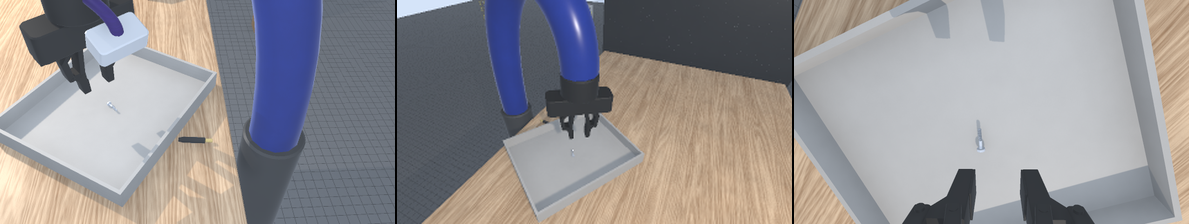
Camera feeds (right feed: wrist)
Measured point to point, the tray seen at column 1001, row 80 and the bolt seen at column 980, row 147 are 6.0 cm apart.
Seen from the camera, the bolt seen at column 980, row 147 lies at a depth of 18.5 cm.
The estimated depth of the tray seen at column 1001, row 80 from the camera is 17.1 cm.
Pixel column 997, row 59 sits 16.6 cm from the camera.
Pixel column 1147, row 213 lies at roughly 18.1 cm from the camera.
